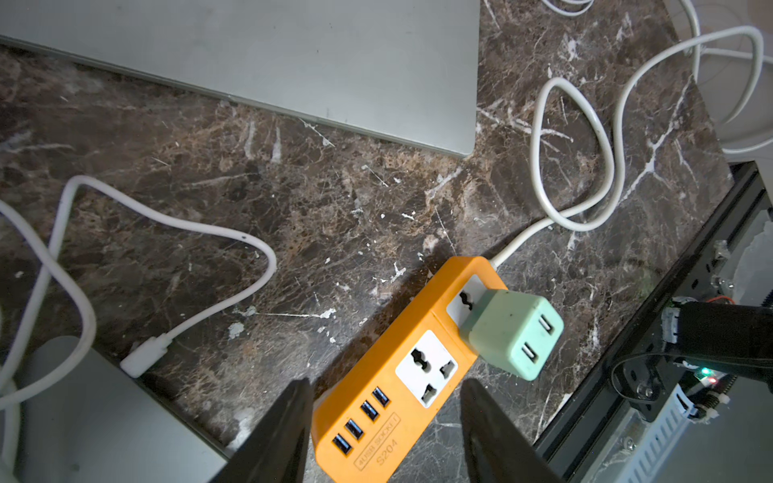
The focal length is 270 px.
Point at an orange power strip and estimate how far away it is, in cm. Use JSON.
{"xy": [379, 408], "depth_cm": 16.2}
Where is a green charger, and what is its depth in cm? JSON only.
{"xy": [511, 327], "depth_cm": 15.1}
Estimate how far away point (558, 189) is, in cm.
26.9
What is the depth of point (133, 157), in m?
0.16
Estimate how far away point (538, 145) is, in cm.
23.5
